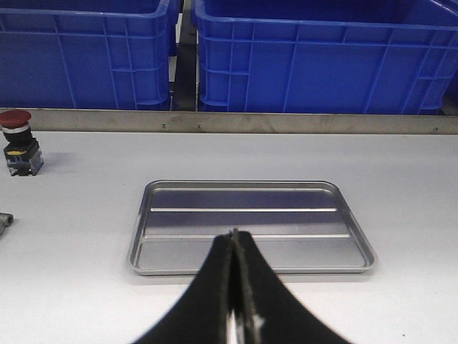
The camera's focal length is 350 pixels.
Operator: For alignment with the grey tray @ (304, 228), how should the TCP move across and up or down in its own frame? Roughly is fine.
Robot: Right: 8 centimeters and down: 13 centimeters.
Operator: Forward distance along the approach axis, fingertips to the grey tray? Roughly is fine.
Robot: 24 centimeters.
